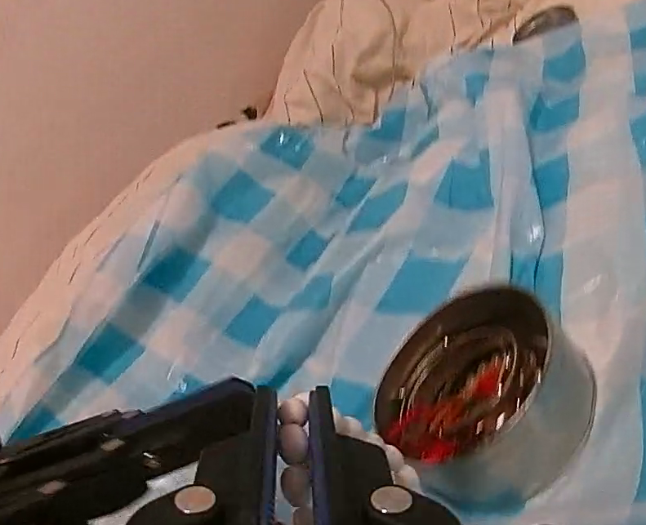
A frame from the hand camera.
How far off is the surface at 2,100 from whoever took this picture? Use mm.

roughly 741 mm

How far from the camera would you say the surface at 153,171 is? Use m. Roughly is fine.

roughly 0.64 m

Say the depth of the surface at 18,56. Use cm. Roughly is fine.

roughly 76 cm

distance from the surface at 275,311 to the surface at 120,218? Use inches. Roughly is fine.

roughly 8 in

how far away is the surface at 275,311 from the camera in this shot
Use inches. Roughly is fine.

roughly 20 in

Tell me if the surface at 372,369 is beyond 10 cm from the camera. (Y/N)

Y

